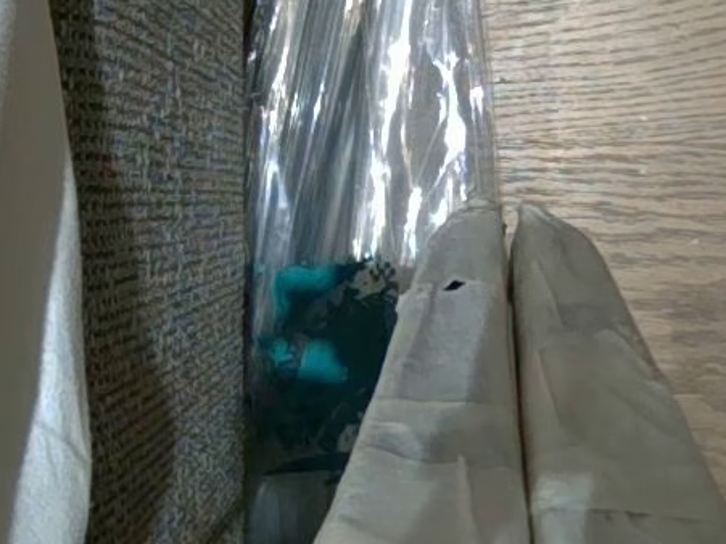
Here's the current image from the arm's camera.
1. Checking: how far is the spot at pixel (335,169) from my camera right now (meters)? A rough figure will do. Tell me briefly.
Around 0.47 m.
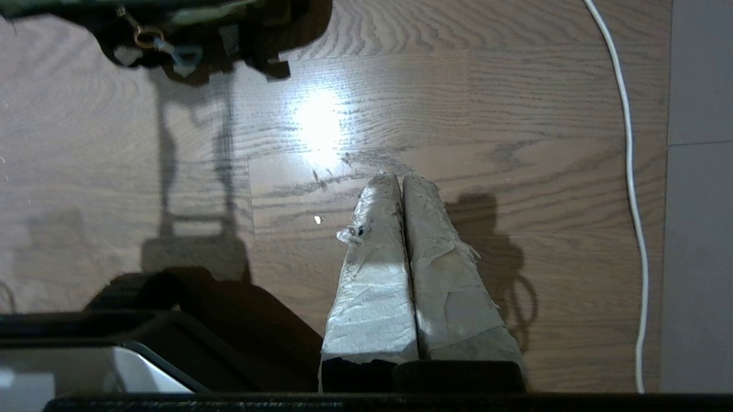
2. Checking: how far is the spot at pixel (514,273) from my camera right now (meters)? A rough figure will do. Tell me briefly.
Around 0.54 m.
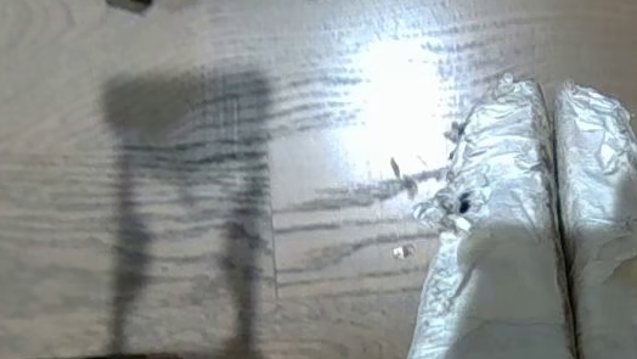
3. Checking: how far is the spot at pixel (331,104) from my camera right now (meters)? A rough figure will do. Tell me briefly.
Around 0.61 m.
